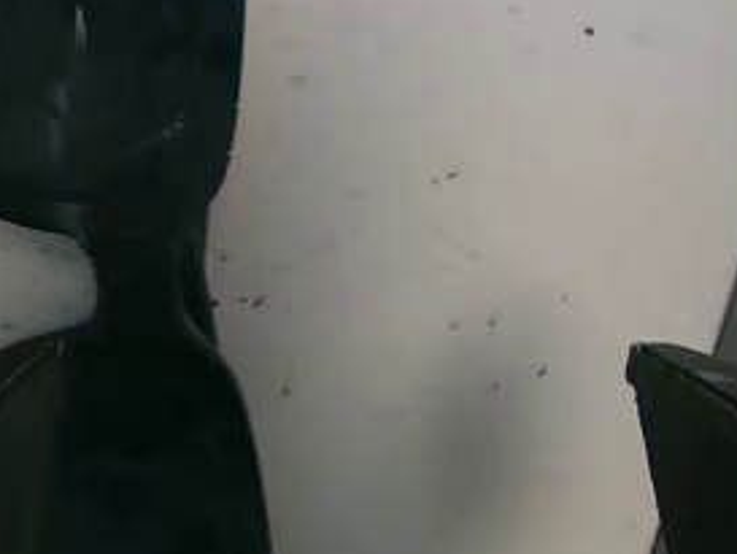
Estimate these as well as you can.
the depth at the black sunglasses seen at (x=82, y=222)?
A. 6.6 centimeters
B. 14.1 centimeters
B
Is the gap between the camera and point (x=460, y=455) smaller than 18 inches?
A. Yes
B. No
A
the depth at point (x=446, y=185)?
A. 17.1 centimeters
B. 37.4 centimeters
A
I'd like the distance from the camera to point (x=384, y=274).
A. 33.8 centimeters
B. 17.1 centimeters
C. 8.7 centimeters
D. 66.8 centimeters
B
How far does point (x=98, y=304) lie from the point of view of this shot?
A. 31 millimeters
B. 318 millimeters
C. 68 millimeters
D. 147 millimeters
D
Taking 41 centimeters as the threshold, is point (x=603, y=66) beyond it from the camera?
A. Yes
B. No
B
